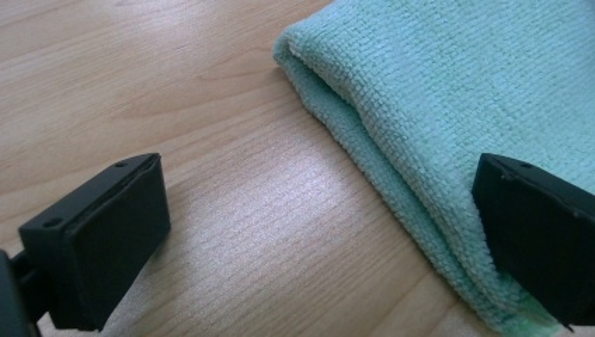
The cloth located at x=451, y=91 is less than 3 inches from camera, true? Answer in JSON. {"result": false}
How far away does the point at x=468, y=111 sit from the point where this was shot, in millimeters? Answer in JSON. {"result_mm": 96}
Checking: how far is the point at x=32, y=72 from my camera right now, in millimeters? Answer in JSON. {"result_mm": 114}
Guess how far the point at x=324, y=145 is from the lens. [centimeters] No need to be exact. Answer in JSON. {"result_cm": 11}
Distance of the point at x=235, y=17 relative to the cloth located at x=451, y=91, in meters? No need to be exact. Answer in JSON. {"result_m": 0.10}
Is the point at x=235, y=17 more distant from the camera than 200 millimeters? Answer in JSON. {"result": false}
